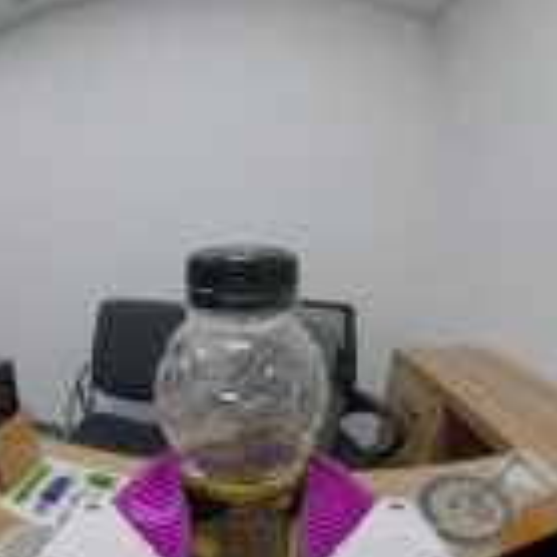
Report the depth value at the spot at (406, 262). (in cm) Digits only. 157.1
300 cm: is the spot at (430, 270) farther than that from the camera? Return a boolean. False
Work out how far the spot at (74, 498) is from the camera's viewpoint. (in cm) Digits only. 31.5
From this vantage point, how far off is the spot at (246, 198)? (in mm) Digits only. 1497
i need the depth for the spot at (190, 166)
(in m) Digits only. 1.466
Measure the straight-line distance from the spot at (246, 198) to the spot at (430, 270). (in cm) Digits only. 92.6
